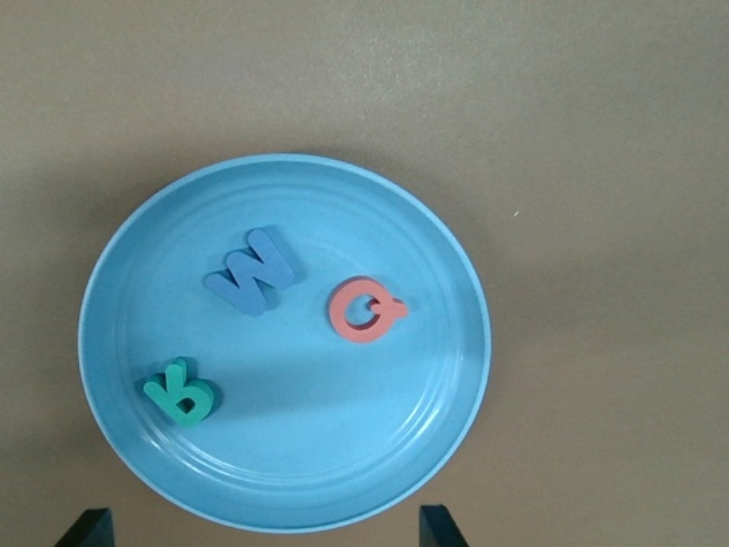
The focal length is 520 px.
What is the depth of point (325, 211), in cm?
24.1
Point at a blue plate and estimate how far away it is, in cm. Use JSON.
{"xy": [328, 426], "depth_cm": 28.4}
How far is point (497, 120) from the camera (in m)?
0.237
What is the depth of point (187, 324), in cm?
26.3
